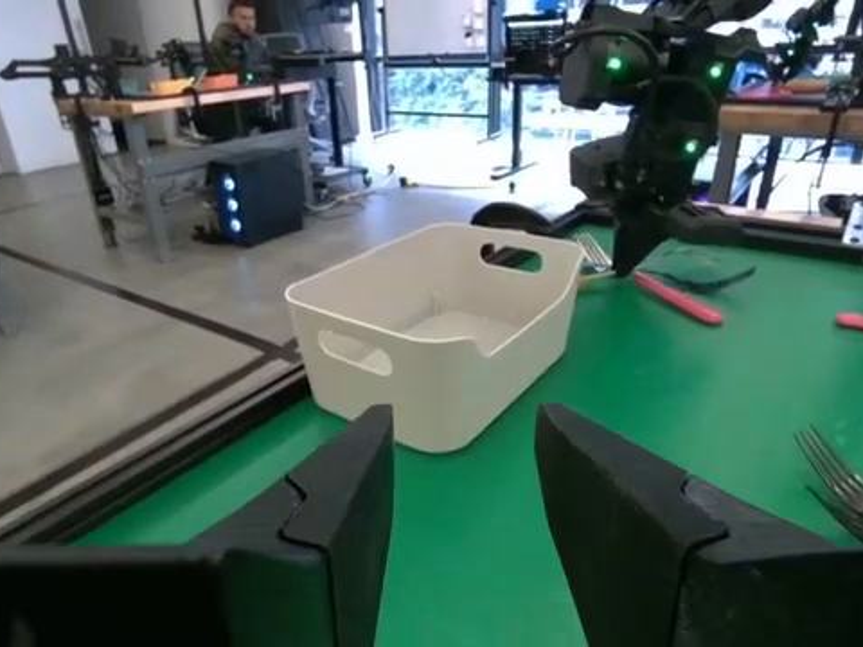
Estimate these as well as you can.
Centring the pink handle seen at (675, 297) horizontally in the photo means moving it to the left.
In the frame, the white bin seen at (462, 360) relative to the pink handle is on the left.
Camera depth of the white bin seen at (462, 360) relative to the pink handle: closer.
